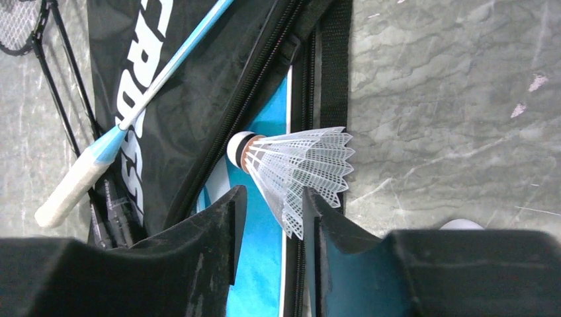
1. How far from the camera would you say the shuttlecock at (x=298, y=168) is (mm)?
About 147mm
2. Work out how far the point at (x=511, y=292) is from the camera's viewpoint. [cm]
About 3.0cm
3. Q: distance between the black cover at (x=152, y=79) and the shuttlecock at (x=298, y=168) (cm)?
About 15.3cm
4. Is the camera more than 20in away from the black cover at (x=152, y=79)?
Nope
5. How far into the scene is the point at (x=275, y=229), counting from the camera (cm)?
About 21.0cm
